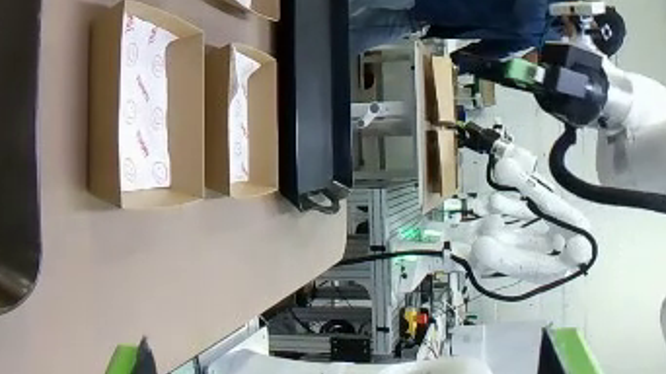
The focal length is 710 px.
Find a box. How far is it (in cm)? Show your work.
Pixel: (185, 55)
Edge pixels: (146, 4), (146, 207)
Apparent size = 207 - 4 = 203 px
Physical size ~ 15.7 cm
Depth = focal length * physical size / apparent size = 710 * 15.7 / 203 = 54.9 cm
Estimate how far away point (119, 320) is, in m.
0.500
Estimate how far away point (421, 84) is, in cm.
258.2
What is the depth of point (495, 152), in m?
2.845
